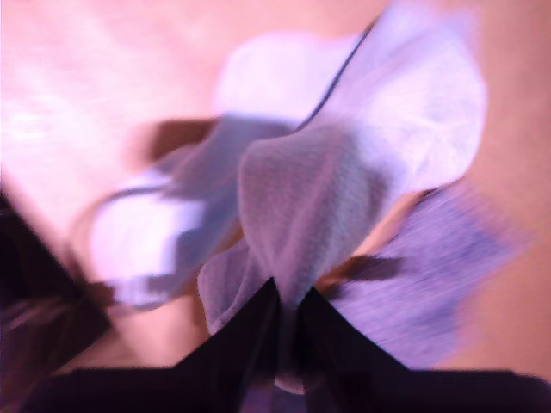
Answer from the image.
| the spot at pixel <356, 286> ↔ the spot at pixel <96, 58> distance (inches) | 7.3 |
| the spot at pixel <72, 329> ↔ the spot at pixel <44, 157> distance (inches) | 3.4 |
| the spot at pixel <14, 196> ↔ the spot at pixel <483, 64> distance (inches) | 10.8 |
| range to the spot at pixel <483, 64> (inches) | 9.9 |
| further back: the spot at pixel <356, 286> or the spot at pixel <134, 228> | spot at pixel <356, 286> |
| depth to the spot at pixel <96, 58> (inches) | 7.1 |
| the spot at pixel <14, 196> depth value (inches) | 7.0 |
